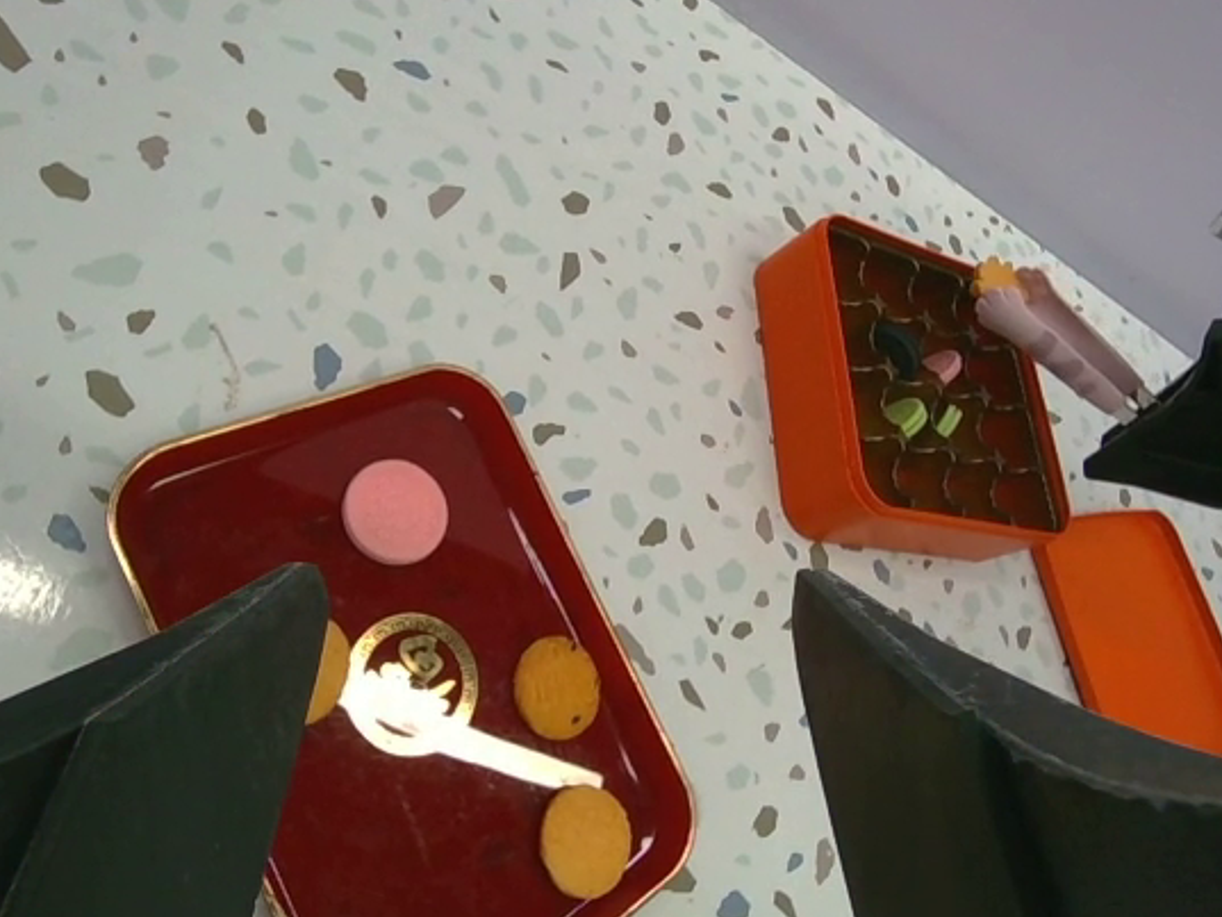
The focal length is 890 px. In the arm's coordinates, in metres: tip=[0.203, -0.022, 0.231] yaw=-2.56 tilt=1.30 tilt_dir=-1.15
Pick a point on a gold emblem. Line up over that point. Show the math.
Gold emblem: at (410, 674)
Going straight down, the gripper lands at: (279, 720)
Gap right in the picture ≈ 0.048 m
Gap up in the picture ≈ 0.021 m
Picture right, in the arm's axes = (cos(yaw), sin(yaw)) = (cos(-2.56), sin(-2.56)) = (-0.836, -0.549)
Picture up, in the arm's axes = (-sin(yaw), cos(yaw)) = (0.549, -0.836)
Move = gap right × picture right + gap up × picture up = 0.048 × (-0.836, -0.549) + 0.021 × (0.549, -0.836) = (-0.029, -0.044) m
New position = tip + move = (0.203, -0.022) + (-0.029, -0.044) = (0.174, -0.066) m
Length of the move = √((-0.029)² + (-0.044)²) = 0.053 m
Lined up before moving (within 0.02 m)? 0.053 ≥ 0.02, so no
